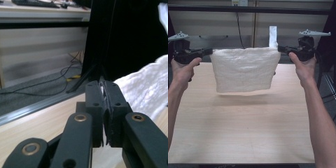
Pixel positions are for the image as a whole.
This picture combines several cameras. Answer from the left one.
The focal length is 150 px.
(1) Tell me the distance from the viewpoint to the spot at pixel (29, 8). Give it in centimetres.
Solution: About 107.6 cm
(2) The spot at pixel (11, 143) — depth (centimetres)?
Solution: About 37.9 cm
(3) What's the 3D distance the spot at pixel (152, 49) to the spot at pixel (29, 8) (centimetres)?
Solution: About 94.1 cm
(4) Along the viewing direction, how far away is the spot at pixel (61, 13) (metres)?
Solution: About 1.208 m
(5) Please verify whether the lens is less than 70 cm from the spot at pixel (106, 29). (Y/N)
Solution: N
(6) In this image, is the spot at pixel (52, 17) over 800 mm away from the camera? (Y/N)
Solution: Y
